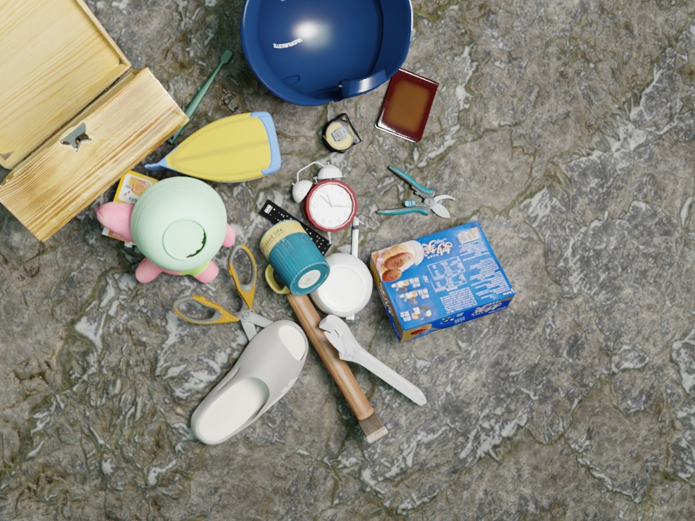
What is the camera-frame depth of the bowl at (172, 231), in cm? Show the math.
Edge pixels: (183, 176), (183, 273)
Real size across the view ≈ 14.9 cm
Size in the image = 273 − 176 = 97 px
Focal length ≈ 660 px
Distance = focal length × real size ÷ size in the image = 660 × 14.9 ÷ 97 = 101.4 cm
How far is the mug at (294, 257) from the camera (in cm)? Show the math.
Edge pixels: (268, 229), (312, 291)
Real size across the view ≈ 13.0 cm
Size in the image = √((312 − 268)² + (291 − 229)²) = 76 px
Distance = focal length × real size ÷ size in the image = 660 × 13.0 ÷ 76 = 112.9 cm
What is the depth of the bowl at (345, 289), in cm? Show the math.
Edge pixels: (355, 256), (330, 314)
Real size across the view ≈ 11.1 cm
Size in the image = √((355 − 330)² + (314 − 256)²) = 63 px
Distance = focal length × real size ÷ size in the image = 660 × 11.1 ÷ 63 = 116.3 cm
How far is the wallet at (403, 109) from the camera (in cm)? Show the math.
Edge pixels: (416, 74), (396, 135)
Real size across the view ≈ 11.7 cm
Size in the image = √((416 − 396)² + (135 − 74)²) = 64 px
Distance = focal length × real size ÷ size in the image = 660 × 11.7 ÷ 64 = 120.7 cm
